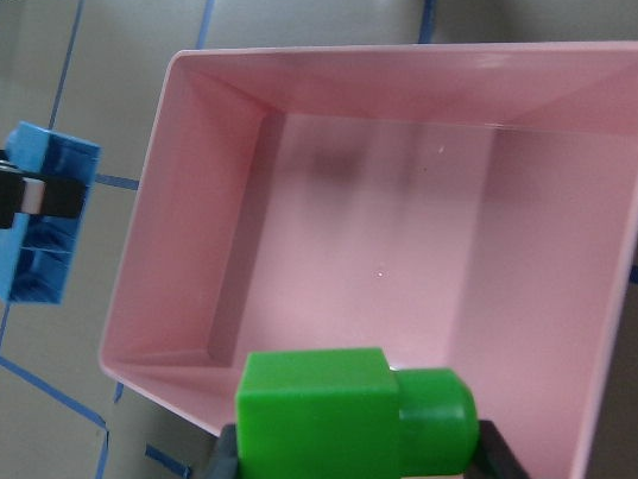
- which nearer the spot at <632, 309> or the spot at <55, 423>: the spot at <632, 309>
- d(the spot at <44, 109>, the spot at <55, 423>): 38.7 centimetres
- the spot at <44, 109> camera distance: 70.6 centimetres
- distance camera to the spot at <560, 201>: 34.3 centimetres
